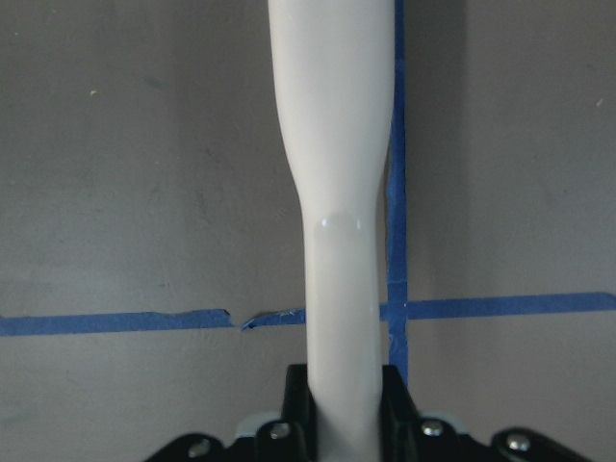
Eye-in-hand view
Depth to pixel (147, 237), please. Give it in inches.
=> about 8.6 in
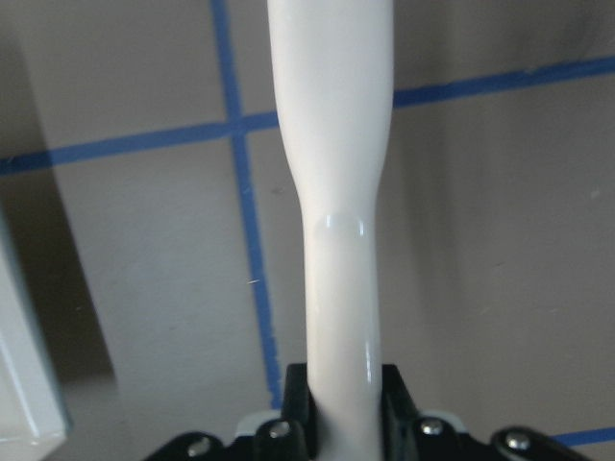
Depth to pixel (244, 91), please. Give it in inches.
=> about 10.4 in
